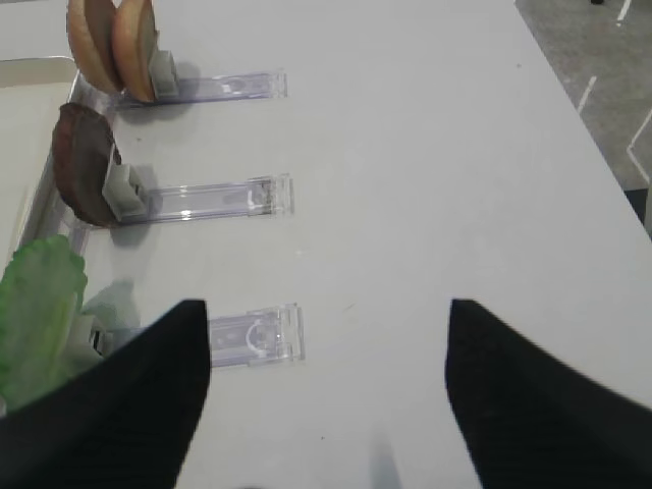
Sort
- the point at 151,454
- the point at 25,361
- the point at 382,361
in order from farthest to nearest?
the point at 382,361, the point at 25,361, the point at 151,454

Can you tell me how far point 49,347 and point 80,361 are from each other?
1.27 inches

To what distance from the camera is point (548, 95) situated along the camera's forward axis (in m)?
0.478

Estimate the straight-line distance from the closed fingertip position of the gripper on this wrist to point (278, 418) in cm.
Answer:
21.0

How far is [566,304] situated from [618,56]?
6.392 ft

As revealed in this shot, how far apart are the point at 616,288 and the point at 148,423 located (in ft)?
1.169

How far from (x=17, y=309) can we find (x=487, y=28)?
0.516 meters

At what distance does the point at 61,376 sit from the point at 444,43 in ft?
1.535

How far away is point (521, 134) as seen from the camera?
448 mm

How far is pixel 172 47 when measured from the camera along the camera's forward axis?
1.816 feet

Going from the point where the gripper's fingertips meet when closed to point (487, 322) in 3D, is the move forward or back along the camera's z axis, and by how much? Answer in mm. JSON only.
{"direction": "back", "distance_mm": 19}

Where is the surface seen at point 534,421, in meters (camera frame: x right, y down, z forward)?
(0.031, 0.029, 0.076)

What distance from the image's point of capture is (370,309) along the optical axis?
351 mm

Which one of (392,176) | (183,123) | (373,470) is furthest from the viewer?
(183,123)

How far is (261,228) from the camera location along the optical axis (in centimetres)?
39.7

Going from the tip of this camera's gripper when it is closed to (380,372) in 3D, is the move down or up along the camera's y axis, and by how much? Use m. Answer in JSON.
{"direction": "down", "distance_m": 0.068}

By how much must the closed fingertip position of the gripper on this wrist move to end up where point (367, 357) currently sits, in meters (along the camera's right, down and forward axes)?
(0.026, 0.060, 0.207)

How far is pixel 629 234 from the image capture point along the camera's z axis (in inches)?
14.97

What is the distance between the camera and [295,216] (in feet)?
1.320

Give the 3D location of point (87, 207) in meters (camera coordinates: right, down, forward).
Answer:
(-0.168, -0.015, 0.348)

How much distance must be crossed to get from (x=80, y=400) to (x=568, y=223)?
0.386m

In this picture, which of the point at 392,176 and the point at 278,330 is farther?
the point at 392,176

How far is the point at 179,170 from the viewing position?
1.435ft

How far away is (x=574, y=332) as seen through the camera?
0.336 m

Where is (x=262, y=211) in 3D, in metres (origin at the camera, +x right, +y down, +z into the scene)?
(-0.055, -0.014, 0.407)

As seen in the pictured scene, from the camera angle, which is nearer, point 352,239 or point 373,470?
point 373,470

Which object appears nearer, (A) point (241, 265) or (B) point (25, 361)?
(B) point (25, 361)
